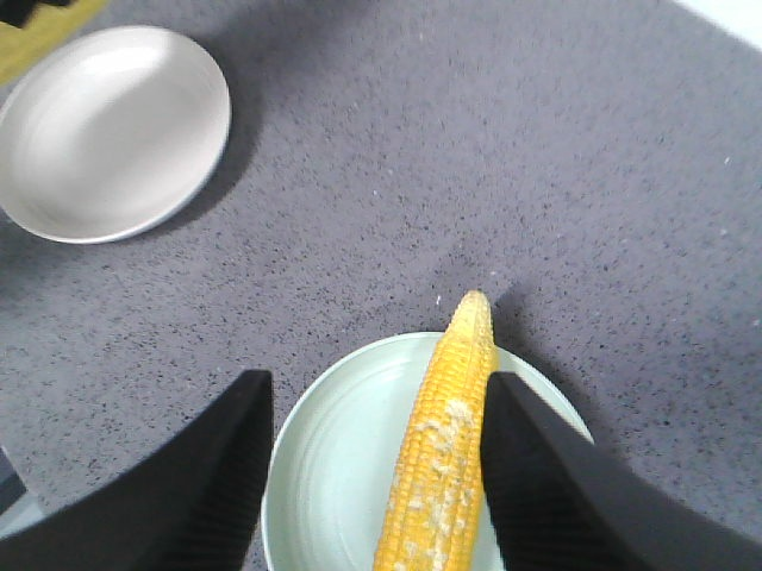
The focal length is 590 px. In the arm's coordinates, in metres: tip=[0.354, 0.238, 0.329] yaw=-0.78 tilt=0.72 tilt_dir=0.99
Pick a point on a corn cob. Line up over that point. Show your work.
Corn cob: pixel (435, 499)
Where the gripper would land: (435, 450)
Error right in the picture: about -0.001 m
Error up in the picture: about -0.023 m
Picture right, in the arm's axes = (cos(yaw), sin(yaw)) = (cos(-0.78), sin(-0.78)) = (0.711, -0.703)
Picture up, in the arm's axes = (-sin(yaw), cos(yaw)) = (0.703, 0.711)
Move = error right * picture right + error up * picture up = -0.001 * (0.711, -0.703) + (-0.023) * (0.703, 0.711) = (-0.017, -0.016) m
New position = tip + move = (0.354, 0.238) + (-0.017, -0.016) = (0.337, 0.222) m
Length of the move = sqrt((-0.017)^2 + (-0.016)^2) = 0.023 m
Lined up before moving (within 0.02 m)? 0.023 >= 0.02, so no
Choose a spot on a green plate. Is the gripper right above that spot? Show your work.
Green plate: pixel (337, 445)
Where the gripper would land: (435, 450)
Error right in the picture: about -0.062 m
Error up in the picture: about 0.005 m
Picture right, in the arm's axes = (cos(yaw), sin(yaw)) = (cos(-0.78), sin(-0.78)) = (0.711, -0.703)
Picture up, in the arm's axes = (-sin(yaw), cos(yaw)) = (0.703, 0.711)
Move = error right * picture right + error up * picture up = -0.062 * (0.711, -0.703) + 0.005 * (0.703, 0.711) = (-0.041, 0.047) m
New position = tip + move = (0.354, 0.238) + (-0.041, 0.047) = (0.313, 0.285) m
Length of the move = sqrt((-0.041)^2 + 0.047^2) = 0.062 m
Lined up (within 0.02 m)? 0.062 >= 0.02, so no
